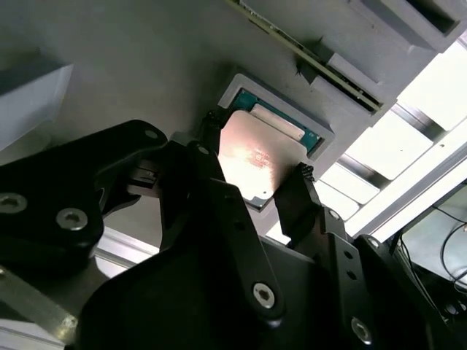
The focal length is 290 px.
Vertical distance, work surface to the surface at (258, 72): 0.00 m.
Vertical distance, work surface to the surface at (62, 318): 0.11 m.
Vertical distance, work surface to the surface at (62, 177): 0.08 m.
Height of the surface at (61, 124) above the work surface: 0.00 m.
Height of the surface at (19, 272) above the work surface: 0.11 m.
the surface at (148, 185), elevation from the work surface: 0.06 m.
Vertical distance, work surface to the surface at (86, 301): 0.11 m.
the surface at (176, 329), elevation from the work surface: 0.11 m.
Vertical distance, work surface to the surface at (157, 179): 0.05 m.
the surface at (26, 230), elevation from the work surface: 0.10 m.
